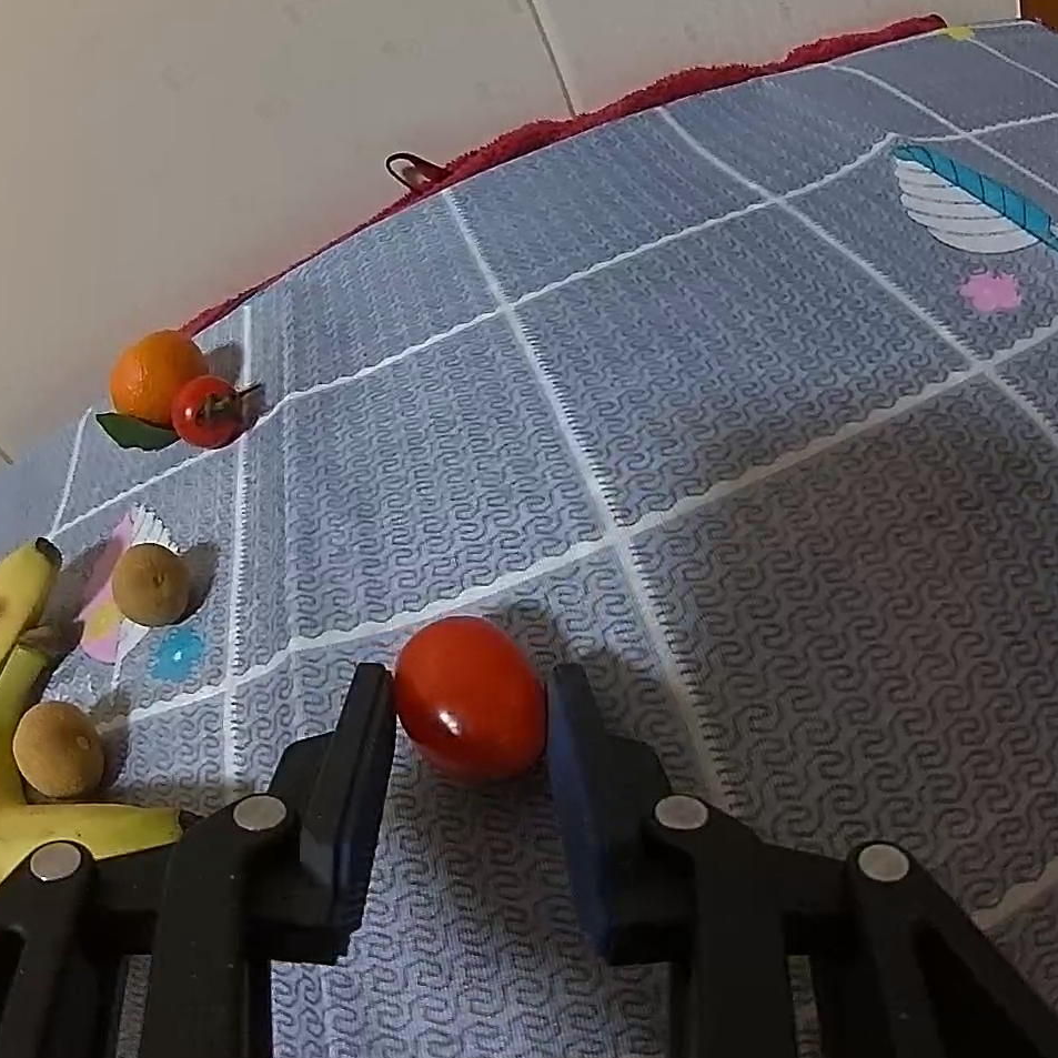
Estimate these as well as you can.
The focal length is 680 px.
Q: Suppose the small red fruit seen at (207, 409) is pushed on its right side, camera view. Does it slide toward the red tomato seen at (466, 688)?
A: No.
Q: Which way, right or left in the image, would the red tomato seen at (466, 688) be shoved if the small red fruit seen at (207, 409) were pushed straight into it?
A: Right.
